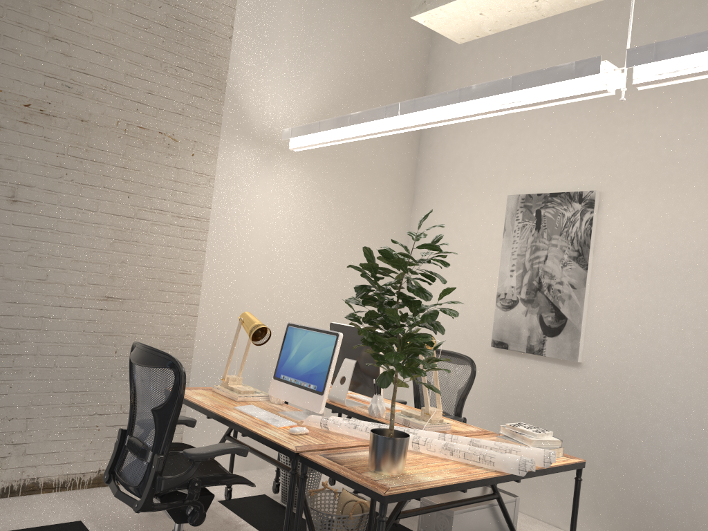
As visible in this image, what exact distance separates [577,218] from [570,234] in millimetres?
119

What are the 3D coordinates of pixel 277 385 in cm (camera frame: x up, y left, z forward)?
(-61, 42, 338)

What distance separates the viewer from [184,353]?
427 cm

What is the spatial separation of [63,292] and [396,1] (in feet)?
12.0

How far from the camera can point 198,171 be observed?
4.27m

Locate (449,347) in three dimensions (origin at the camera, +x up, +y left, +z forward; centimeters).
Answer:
(-60, -79, 511)

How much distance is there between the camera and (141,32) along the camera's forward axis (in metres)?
3.96

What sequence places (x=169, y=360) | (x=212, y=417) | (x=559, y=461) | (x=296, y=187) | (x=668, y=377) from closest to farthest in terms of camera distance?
(x=169, y=360), (x=559, y=461), (x=212, y=417), (x=668, y=377), (x=296, y=187)

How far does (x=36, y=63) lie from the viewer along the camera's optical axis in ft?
11.8

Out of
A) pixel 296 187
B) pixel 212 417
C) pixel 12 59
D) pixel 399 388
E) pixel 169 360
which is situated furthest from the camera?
pixel 399 388

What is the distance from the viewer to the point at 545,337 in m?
4.38

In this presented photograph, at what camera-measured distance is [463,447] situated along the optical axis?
2702mm

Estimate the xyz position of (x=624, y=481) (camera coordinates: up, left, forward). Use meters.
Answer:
(-1.31, -1.72, 3.89)

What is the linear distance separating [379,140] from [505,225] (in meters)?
1.36

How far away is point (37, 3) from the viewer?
141 inches

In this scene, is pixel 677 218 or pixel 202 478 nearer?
pixel 202 478

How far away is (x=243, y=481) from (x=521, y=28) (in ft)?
13.2

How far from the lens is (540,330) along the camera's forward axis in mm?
4416

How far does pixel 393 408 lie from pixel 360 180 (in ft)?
10.0

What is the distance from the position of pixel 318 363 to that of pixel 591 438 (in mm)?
2092

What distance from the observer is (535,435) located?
9.86ft

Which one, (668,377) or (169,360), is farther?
(668,377)

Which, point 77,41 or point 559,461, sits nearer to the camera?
point 559,461
